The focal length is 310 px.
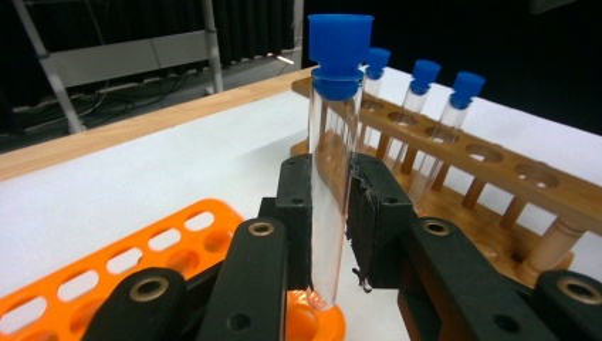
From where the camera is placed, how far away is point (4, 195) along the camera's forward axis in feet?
0.890

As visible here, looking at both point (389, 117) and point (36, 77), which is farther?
point (36, 77)

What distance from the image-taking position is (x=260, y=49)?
95.74 inches

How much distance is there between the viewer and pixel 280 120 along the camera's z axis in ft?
1.314

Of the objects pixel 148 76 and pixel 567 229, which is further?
pixel 148 76

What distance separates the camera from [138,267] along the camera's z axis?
0.163 m

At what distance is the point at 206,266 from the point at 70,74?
1620 millimetres

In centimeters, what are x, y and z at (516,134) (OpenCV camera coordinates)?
(27.3, -4.7, 38.8)

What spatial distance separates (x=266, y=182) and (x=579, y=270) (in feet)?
0.848

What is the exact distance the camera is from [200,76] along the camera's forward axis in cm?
216.3

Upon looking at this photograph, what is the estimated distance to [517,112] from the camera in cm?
43.8

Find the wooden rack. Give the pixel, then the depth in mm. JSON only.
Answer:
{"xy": [499, 176], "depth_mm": 179}

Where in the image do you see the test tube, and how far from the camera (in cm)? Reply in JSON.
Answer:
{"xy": [334, 186], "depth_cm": 7.6}

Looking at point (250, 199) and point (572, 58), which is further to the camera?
point (572, 58)

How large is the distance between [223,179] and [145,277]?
0.802ft

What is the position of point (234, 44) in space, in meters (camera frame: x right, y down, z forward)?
(-0.486, -0.930, 2.262)

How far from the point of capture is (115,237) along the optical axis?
0.781 ft

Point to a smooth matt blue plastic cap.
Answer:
(341,49)

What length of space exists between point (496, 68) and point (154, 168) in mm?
986

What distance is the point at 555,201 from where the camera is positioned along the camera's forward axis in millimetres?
162
